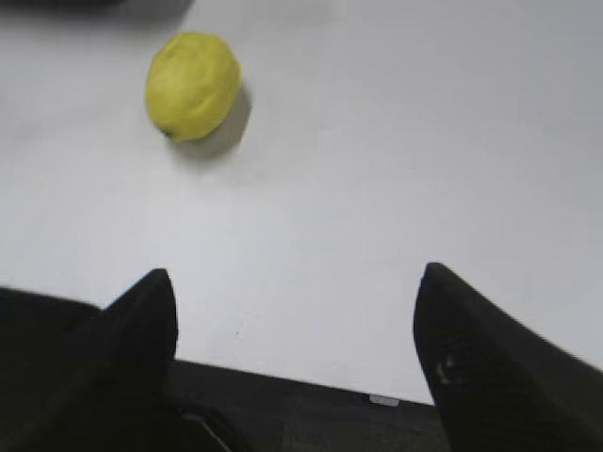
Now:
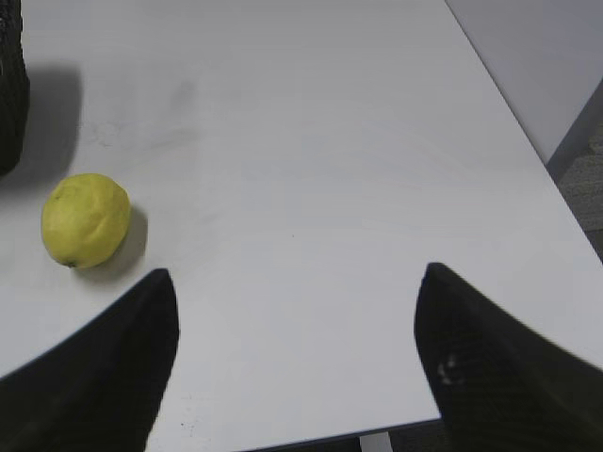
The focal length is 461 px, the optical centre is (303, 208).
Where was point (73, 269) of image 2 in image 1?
[167, 139]
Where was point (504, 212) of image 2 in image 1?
out of view
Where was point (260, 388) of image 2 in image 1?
[321, 325]
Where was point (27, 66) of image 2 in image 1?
out of view
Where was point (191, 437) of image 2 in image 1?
[242, 347]
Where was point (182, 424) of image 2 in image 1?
[236, 330]
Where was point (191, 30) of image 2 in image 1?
out of view
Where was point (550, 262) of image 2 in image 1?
out of view
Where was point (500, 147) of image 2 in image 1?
out of view
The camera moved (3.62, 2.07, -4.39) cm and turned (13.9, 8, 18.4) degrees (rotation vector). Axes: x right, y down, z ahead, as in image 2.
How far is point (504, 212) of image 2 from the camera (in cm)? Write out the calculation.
Same point in image 1: out of view, so can't triangulate
Estimated depth ~ 40.1 cm
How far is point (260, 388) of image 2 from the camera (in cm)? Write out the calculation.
Same point in image 1: (321, 325)
Lens distortion: small
Without the rotation = (321, 325) rotated by (-13.9, -8, -18.4) degrees = (315, 450)
Parallax in y = 450 - 388 = 62 px
Pixels from centre = 450 - 208 = 242 px
Depth = (focal length * move down - pixels from centre * move ahead) / parallax = (461 * 2.07 - 242 * (-4.39)) / 62 = (954.27 - (-1062.38)) / 62 = 2016.65 / 62 = 32.5 cm
